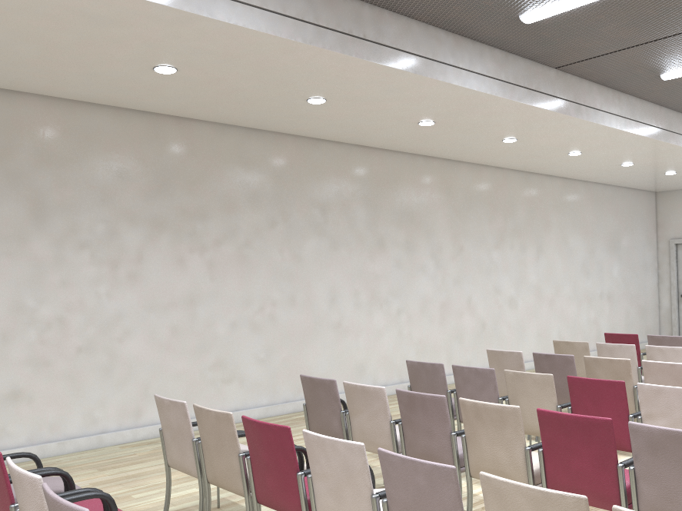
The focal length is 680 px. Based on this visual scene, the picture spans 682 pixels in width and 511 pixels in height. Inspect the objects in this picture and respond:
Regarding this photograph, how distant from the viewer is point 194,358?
25.3 feet

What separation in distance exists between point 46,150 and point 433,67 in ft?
12.6

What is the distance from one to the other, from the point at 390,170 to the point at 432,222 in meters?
1.14

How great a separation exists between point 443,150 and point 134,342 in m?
5.14

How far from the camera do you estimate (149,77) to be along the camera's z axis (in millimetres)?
6227

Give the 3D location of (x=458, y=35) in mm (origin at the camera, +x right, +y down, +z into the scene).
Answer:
(1145, -2137, 6650)

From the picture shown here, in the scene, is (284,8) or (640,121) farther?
(640,121)

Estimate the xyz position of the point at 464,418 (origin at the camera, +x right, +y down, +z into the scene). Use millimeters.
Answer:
(765, 1013, 4199)

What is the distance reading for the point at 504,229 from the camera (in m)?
11.6

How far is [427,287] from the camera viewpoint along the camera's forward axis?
10.3 meters

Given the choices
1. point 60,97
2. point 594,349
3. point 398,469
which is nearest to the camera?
point 398,469

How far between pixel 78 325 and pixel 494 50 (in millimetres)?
5067

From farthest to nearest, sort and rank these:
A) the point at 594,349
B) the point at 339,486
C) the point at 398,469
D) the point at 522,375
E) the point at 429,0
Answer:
the point at 594,349 > the point at 429,0 > the point at 522,375 > the point at 339,486 > the point at 398,469

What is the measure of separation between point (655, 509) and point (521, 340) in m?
8.63

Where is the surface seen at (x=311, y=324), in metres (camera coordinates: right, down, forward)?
(-0.39, 0.89, 8.81)

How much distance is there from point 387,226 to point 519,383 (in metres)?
4.74

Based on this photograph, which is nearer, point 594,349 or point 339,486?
point 339,486

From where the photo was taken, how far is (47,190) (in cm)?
676

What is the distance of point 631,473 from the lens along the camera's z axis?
3.41 metres

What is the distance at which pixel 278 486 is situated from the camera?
3.63 m

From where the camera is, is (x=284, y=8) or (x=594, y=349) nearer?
(x=284, y=8)

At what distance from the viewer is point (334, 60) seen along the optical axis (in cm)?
581

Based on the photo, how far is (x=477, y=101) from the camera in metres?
7.23
